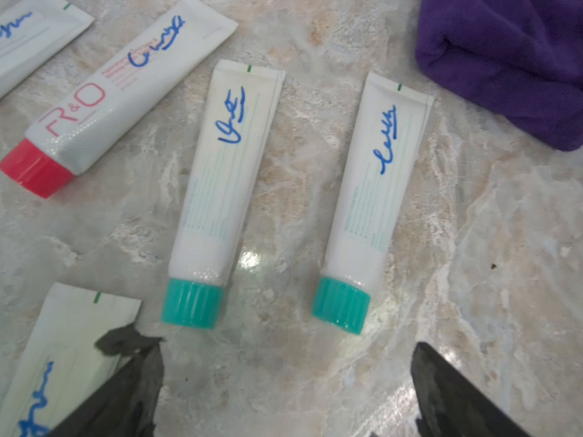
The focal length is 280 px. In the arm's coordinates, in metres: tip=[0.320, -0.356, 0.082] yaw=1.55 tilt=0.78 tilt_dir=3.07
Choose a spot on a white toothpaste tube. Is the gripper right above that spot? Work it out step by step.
White toothpaste tube: pixel (71, 135)
Where the gripper would land: (285, 323)
Error right in the picture ≈ -0.121 m
Error up in the picture ≈ 0.095 m
Picture right, in the arm's axes = (cos(yaw), sin(yaw)) = (cos(1.55), sin(1.55)) = (0.021, 1.000)
Picture up, in the arm's axes = (-sin(yaw), cos(yaw)) = (-1.000, 0.021)
Move = error right * picture right + error up * picture up = -0.121 * (0.021, 1.000) + 0.095 * (-1.000, 0.021) = (-0.098, -0.119) m
New position = tip + move = (0.320, -0.356) + (-0.098, -0.119) = (0.222, -0.475) m
Length of the move = sqrt((-0.098)^2 + (-0.119)^2) = 0.154 m
Lined up (within 0.02 m)? 0.154 >= 0.02, so no
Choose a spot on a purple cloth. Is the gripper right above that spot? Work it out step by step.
Purple cloth: pixel (534, 12)
Where the gripper would land: (285, 323)
Error right in the picture ≈ 0.179 m
Error up in the picture ≈ 0.196 m
Picture right, in the arm's axes = (cos(yaw), sin(yaw)) = (cos(1.55), sin(1.55)) = (0.021, 1.000)
Picture up, in the arm's axes = (-sin(yaw), cos(yaw)) = (-1.000, 0.021)
Move = error right * picture right + error up * picture up = 0.179 * (0.021, 1.000) + 0.196 * (-1.000, 0.021) = (-0.192, 0.183) m
New position = tip + move = (0.320, -0.356) + (-0.192, 0.183) = (0.128, -0.173) m
Length of the move = sqrt((-0.192)^2 + 0.183^2) = 0.265 m
Lined up (within 0.02 m)? 0.265 >= 0.02, so no
